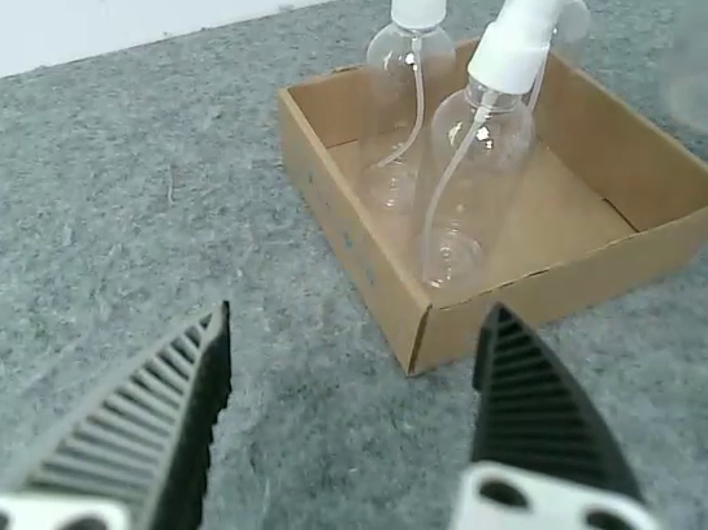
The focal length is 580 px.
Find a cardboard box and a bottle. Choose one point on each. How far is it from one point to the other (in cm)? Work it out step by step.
Cardboard box: pixel (611, 212), depth ≈ 34.0 cm
Bottle: pixel (412, 56), depth ≈ 27.2 cm
Difference in the image plane ≈ 14.7 cm
Depth difference = 34.0 - 27.2 = 6.8 cm
Total distance = sqrt(difference in the image plane^2 + depth difference^2) = sqrt(14.7^2 + 6.8^2) = 16.2 cm
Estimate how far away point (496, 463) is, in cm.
8.2
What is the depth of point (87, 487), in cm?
7.8
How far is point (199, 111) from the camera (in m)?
0.41
